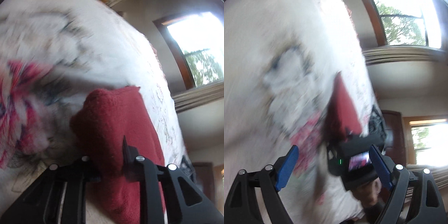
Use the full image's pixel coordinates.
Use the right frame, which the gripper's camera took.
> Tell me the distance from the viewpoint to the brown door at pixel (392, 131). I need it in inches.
approx. 63.9 in
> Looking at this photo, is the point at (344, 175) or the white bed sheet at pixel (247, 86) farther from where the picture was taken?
the point at (344, 175)
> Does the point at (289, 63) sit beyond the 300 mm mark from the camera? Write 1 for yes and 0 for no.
0
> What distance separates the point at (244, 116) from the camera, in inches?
approx. 3.2 in
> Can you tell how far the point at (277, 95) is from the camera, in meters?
approx. 0.128 m
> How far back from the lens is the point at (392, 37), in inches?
approx. 54.6 in
